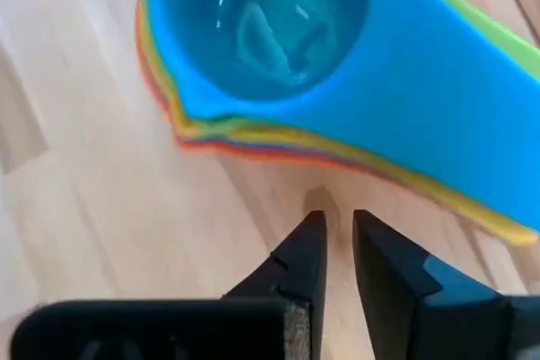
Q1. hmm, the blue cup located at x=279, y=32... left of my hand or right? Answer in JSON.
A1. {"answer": "left"}

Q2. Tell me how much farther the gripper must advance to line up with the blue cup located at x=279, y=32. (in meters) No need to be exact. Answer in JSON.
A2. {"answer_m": 0.02}

